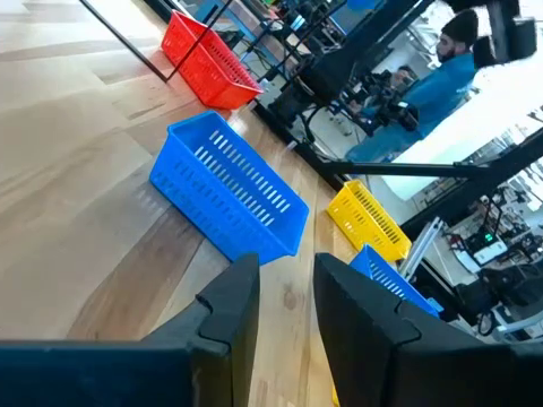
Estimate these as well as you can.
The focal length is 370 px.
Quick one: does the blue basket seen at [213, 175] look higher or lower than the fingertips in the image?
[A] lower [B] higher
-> B
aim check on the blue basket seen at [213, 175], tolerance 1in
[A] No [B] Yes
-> A
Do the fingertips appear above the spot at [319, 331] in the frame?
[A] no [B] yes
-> B
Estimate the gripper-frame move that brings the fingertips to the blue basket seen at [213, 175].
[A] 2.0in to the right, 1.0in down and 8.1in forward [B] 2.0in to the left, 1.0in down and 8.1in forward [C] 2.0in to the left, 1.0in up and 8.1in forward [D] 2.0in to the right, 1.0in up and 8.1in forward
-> B
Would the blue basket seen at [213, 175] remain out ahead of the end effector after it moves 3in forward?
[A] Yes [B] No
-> A
